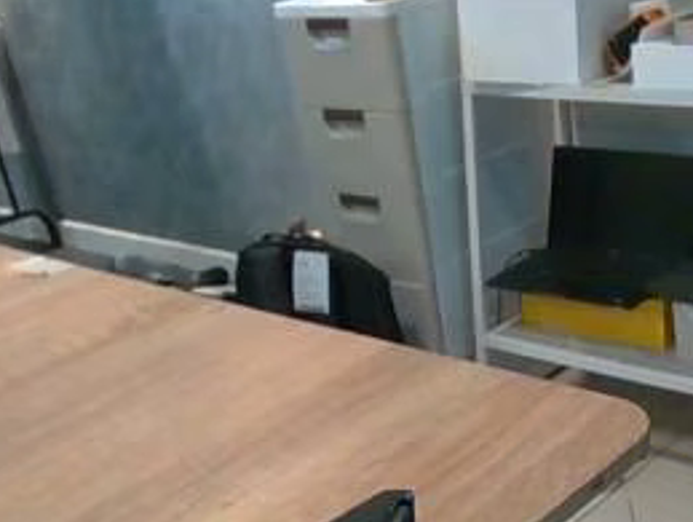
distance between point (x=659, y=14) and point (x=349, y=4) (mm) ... 426
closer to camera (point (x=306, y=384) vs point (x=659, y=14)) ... point (x=306, y=384)
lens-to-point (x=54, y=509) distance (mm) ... 461
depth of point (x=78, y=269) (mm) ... 788
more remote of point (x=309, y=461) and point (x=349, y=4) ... point (x=349, y=4)
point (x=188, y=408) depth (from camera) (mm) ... 533
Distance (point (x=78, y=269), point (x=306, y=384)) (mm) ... 309
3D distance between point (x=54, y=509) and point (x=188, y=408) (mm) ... 91
